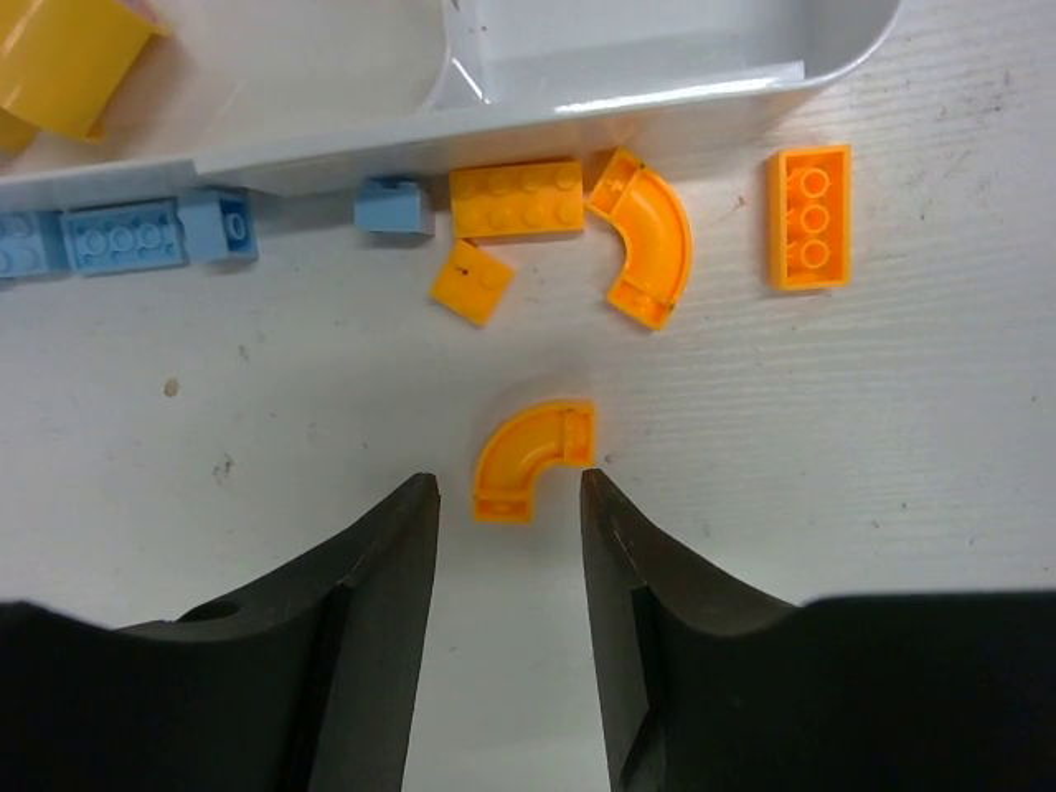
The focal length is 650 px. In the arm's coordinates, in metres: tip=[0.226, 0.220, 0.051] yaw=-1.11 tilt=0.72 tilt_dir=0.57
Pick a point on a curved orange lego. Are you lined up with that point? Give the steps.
Curved orange lego: at (632, 197)
Spot straight below the gripper: (522, 456)
Gap right in the picture ≈ 0.028 m
Gap up in the picture ≈ 0.066 m
Picture right, in the arm's axes = (cos(yaw), sin(yaw)) = (cos(-1.11), sin(-1.11)) = (0.445, -0.896)
Picture up, in the arm's axes = (-sin(yaw), cos(yaw)) = (0.896, 0.445)
Move = gap right × picture right + gap up × picture up = 0.028 × (0.445, -0.896) + 0.066 × (0.896, 0.445) = (0.072, 0.004) m
Goal = tip + move = (0.226, 0.220) + (0.072, 0.004) = (0.298, 0.224) m
Length of the move = √(0.072² + 0.004²) = 0.072 m
Lined up (within 0.02 m)? 0.072 ≥ 0.02, so no
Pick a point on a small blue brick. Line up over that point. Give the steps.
Small blue brick: at (215, 215)
Spot straight below the gripper: (522, 456)
Gap right in the picture ≈ -0.072 m
Gap up in the picture ≈ 0.064 m
Picture right, in the arm's axes = (cos(yaw), sin(yaw)) = (cos(-1.11), sin(-1.11)) = (0.445, -0.896)
Picture up, in the arm's axes = (-sin(yaw), cos(yaw)) = (0.896, 0.445)
Move = gap right × picture right + gap up × picture up = -0.072 × (0.445, -0.896) + 0.064 × (0.896, 0.445) = (0.025, 0.093) m
Goal = tip + move = (0.226, 0.220) + (0.025, 0.093) = (0.251, 0.313) m
Length of the move = √(0.025² + 0.093²) = 0.096 m
Lined up before moving (within 0.02 m)? 0.096 ≥ 0.02, so no
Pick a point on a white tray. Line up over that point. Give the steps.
White tray: at (276, 98)
Spot straight below the gripper: (522, 456)
Gap right in the picture ≈ -0.059 m
Gap up in the picture ≈ 0.093 m
Picture right, in the arm's axes = (cos(yaw), sin(yaw)) = (cos(-1.11), sin(-1.11)) = (0.445, -0.896)
Picture up, in the arm's axes = (-sin(yaw), cos(yaw)) = (0.896, 0.445)
Move = gap right × picture right + gap up × picture up = -0.059 × (0.445, -0.896) + 0.093 × (0.896, 0.445) = (0.057, 0.094) m
Goal = tip + move = (0.226, 0.220) + (0.057, 0.094) = (0.283, 0.314) m
Length of the move = √(0.057² + 0.094²) = 0.110 m
Lined up before moving (within 0.02 m)? 0.110 ≥ 0.02, so no
